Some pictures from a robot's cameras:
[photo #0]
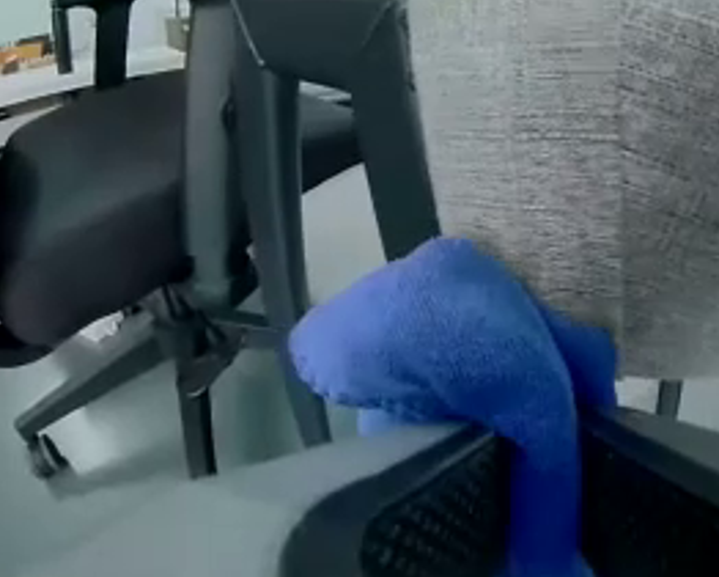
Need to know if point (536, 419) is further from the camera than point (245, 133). no
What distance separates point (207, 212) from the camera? around 347mm
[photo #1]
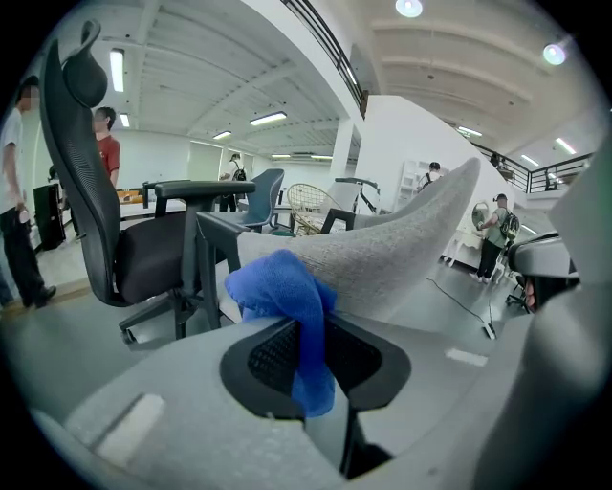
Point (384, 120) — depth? around 2668mm
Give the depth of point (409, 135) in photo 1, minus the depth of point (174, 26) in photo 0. -863mm
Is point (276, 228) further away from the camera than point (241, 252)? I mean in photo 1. yes
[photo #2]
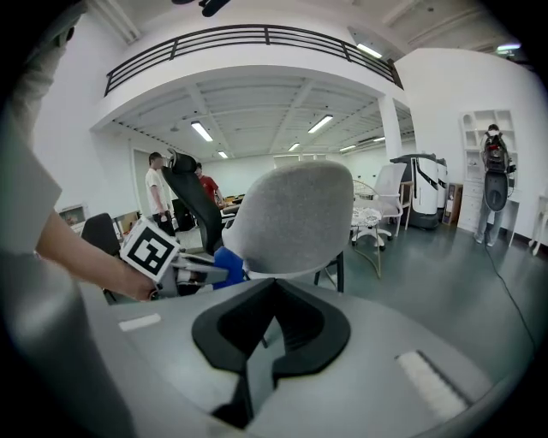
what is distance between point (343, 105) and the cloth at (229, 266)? around 4061mm
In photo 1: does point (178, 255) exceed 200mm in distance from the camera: yes
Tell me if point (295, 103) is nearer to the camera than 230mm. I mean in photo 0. yes
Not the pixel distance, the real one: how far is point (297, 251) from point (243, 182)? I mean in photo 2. around 5526mm
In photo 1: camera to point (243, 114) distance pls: around 2940mm
